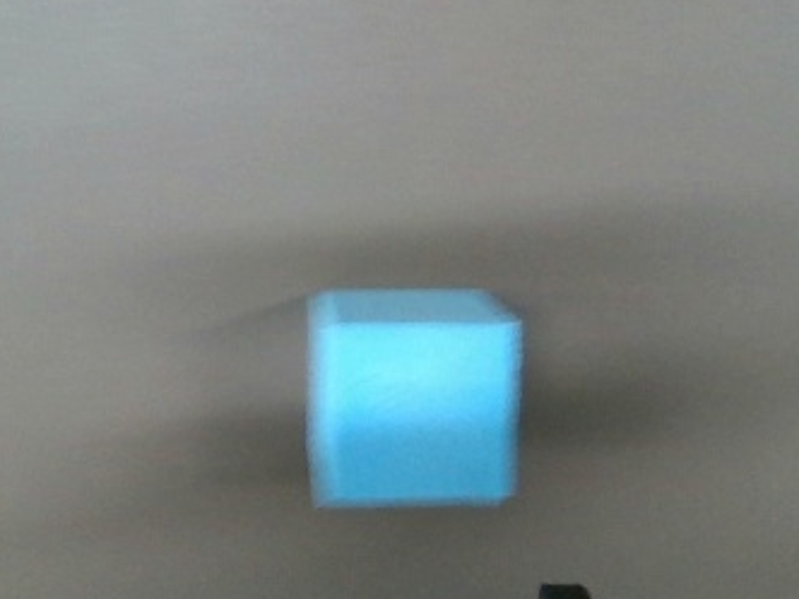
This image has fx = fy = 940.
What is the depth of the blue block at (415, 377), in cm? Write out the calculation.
True size ≈ 7.2 cm
Endpoints: (415, 292), (415, 503)
Size in the image = 503 - 292 = 211 px
Depth = focal length × true size / size in the image = 940 × 7.2 / 211 = 32.1 cm
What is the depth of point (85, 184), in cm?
34.2
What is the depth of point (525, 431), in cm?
36.5
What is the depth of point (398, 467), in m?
0.303
